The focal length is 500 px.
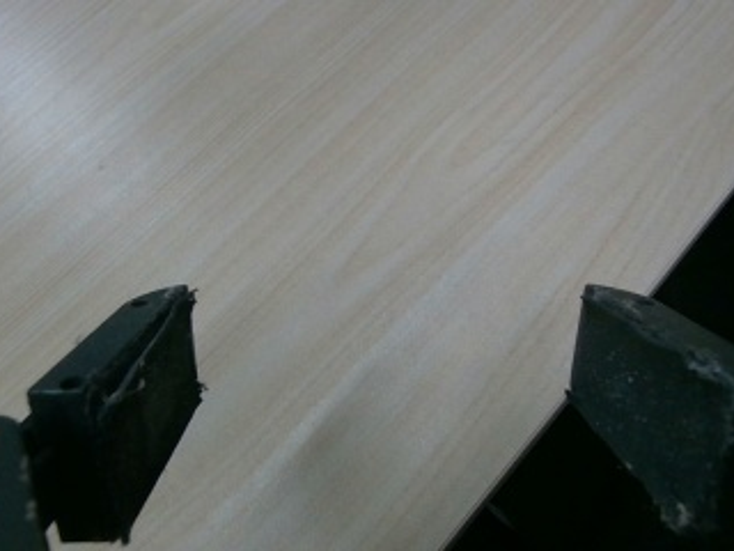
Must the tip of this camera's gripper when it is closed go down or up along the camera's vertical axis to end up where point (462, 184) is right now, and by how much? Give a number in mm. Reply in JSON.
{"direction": "up", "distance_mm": 36}

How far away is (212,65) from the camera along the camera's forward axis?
212mm

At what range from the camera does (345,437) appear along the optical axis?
0.414ft

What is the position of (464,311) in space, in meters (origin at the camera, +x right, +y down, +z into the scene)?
(0.026, 0.010, 0.136)

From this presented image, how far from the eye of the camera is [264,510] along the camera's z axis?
4.79 inches

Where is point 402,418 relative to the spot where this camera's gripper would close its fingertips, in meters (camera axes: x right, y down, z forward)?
(0.005, 0.029, 0.012)

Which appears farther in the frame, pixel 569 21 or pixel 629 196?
pixel 569 21

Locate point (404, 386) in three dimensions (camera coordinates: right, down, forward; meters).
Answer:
(0.010, 0.029, 0.129)

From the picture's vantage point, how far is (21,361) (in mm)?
158

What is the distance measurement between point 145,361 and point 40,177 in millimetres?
172

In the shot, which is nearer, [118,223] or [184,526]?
[184,526]

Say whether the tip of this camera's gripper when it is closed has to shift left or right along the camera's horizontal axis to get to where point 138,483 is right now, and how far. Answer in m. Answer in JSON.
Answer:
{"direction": "left", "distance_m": 0.039}

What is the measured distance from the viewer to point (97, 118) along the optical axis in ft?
0.694

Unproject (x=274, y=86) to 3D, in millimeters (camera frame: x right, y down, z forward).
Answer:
(-37, -75, 196)

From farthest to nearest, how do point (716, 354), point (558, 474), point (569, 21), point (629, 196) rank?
point (569, 21) → point (629, 196) → point (558, 474) → point (716, 354)

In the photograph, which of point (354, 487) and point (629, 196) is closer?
point (354, 487)

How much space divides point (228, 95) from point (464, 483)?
167 millimetres

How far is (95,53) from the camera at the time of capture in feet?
0.778

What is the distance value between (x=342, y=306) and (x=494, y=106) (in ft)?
0.278

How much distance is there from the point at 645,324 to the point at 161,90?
8.13 inches

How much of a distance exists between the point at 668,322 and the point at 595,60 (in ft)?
0.400

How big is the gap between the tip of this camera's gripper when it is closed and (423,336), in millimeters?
25

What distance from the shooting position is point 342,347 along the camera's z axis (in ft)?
0.452

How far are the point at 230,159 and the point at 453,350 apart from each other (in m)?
0.108

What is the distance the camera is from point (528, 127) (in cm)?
16.0

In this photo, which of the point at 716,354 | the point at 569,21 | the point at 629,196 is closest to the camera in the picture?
the point at 716,354

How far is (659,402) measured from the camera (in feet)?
0.245
